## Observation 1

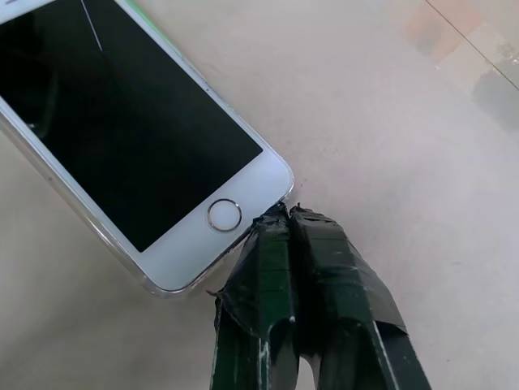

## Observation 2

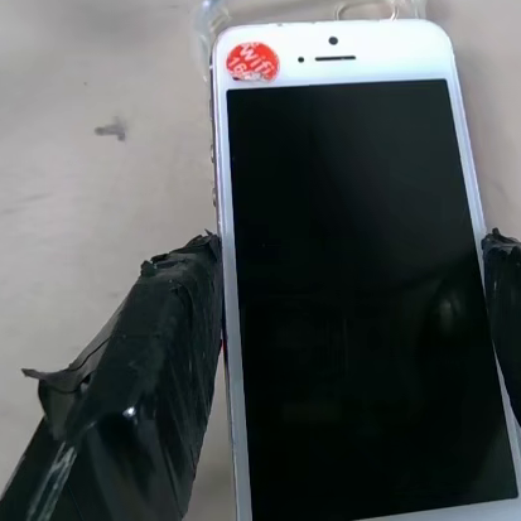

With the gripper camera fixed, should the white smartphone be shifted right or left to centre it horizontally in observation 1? right
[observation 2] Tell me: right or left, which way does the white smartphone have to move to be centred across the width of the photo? left
